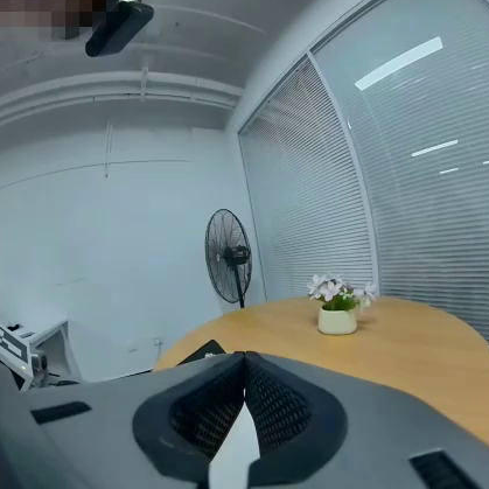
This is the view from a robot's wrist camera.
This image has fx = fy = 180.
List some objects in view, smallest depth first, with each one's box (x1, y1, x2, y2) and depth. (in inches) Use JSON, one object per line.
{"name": "white flower pot", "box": [319, 308, 357, 335], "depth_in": 19.8}
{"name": "black standing fan", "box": [205, 209, 252, 308], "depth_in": 57.6}

